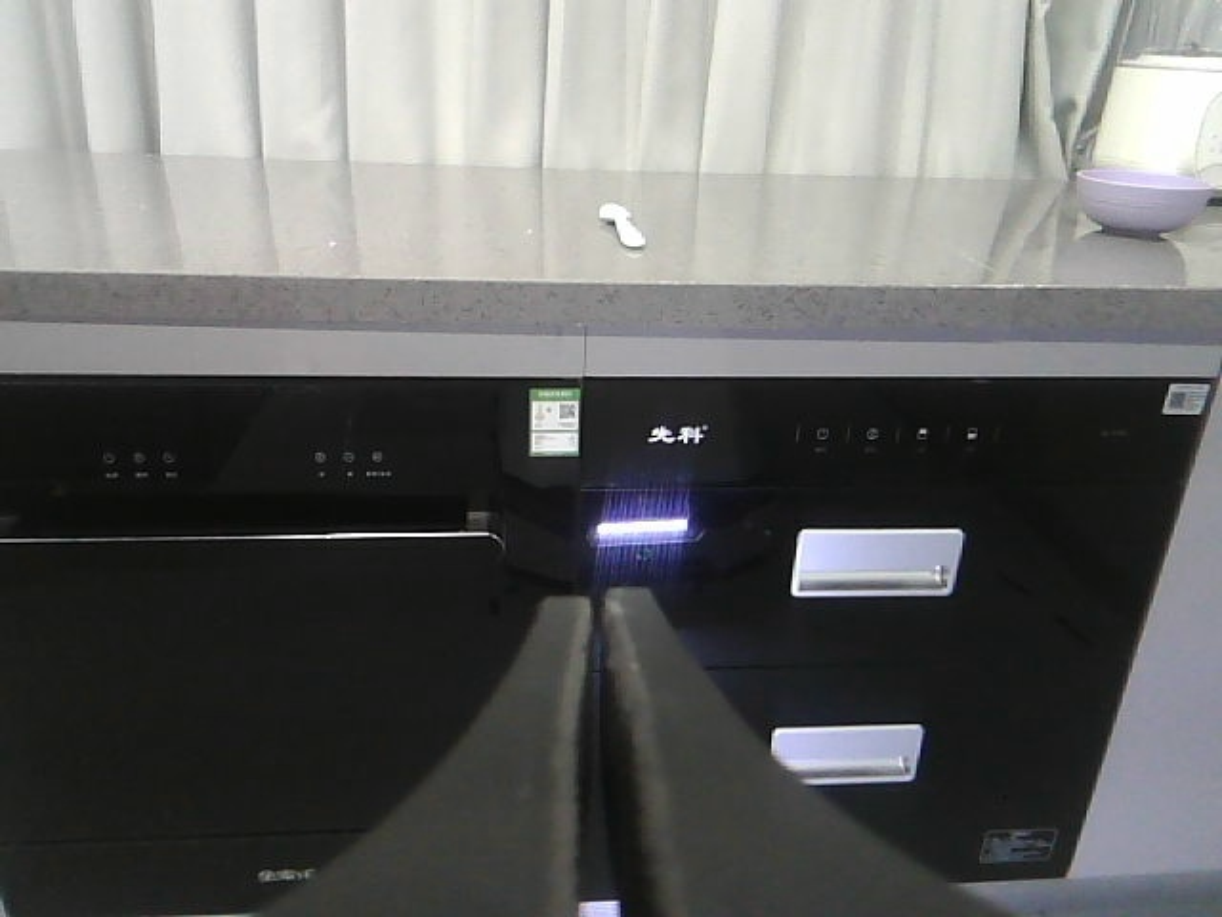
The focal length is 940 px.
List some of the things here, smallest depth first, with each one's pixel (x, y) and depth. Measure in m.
1. black built-in appliance: [243, 619]; 0.869 m
2. black built-in appliance: [928, 598]; 0.940 m
3. lavender bowl: [1138, 203]; 0.983 m
4. white container: [1161, 113]; 1.228 m

